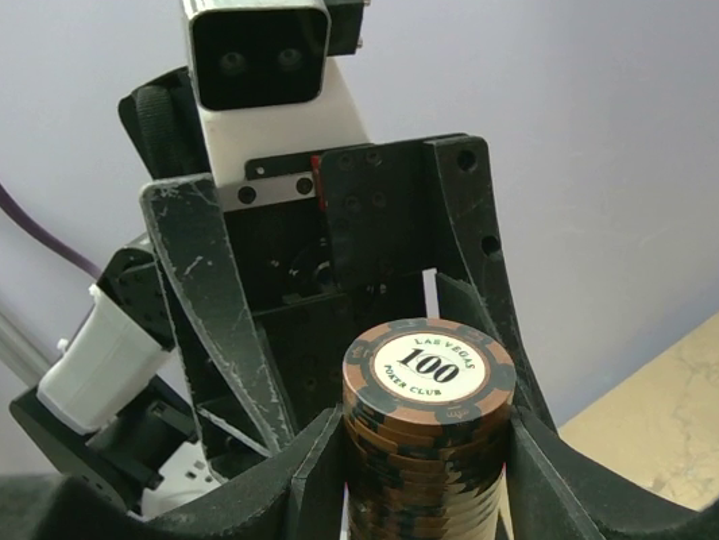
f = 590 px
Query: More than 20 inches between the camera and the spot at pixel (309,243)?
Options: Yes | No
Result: No
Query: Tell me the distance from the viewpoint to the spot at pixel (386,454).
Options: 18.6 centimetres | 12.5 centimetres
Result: 12.5 centimetres
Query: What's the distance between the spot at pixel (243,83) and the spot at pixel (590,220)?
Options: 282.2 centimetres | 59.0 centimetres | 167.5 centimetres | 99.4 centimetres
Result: 59.0 centimetres
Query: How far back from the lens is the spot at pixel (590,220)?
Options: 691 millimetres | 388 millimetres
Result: 691 millimetres
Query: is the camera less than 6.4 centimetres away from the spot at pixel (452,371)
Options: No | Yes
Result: No
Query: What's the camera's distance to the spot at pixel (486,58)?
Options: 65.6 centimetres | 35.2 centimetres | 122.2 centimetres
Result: 65.6 centimetres
